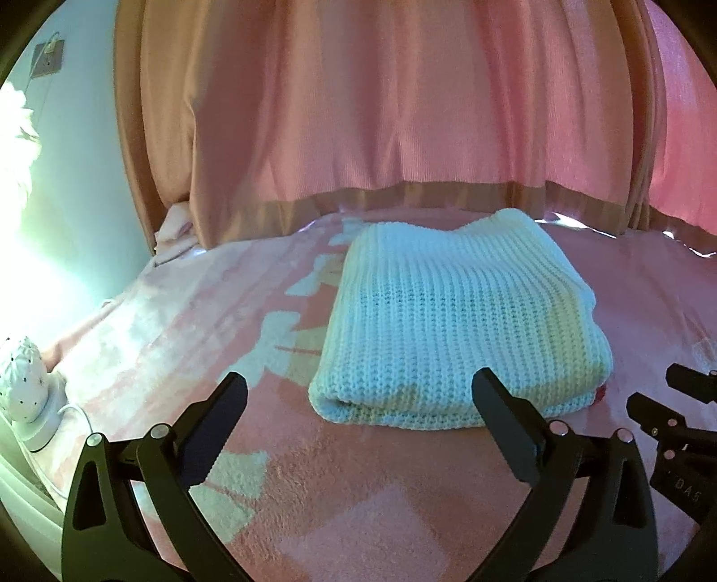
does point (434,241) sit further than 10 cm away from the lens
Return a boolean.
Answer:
true
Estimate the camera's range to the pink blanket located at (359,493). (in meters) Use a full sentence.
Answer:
From the lens, the pink blanket located at (359,493) is about 0.138 m away.
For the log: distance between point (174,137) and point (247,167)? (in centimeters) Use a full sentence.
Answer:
As the crow flies, point (174,137) to point (247,167) is 15.4 cm.
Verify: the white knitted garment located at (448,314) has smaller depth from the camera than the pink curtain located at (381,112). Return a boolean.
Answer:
true
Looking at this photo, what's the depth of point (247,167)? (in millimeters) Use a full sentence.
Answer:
Relative to the camera, point (247,167) sits at a depth of 410 mm.
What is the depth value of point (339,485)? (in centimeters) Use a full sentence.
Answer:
The camera sees point (339,485) at a depth of 14.4 cm.
